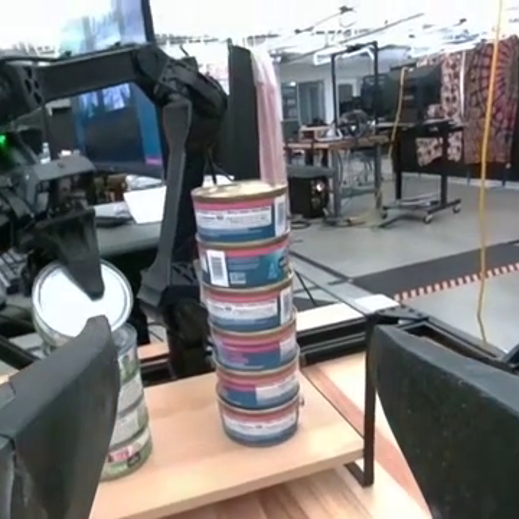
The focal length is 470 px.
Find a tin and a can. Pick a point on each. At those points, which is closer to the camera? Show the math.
Tin: pixel (263, 427), depth ≈ 44.5 cm
Can: pixel (240, 208), depth ≈ 37.9 cm
Compare the depths: 37.9 < 44.5
Answer: can
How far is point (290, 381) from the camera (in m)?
0.44
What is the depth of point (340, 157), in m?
5.54
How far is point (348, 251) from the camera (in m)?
4.29
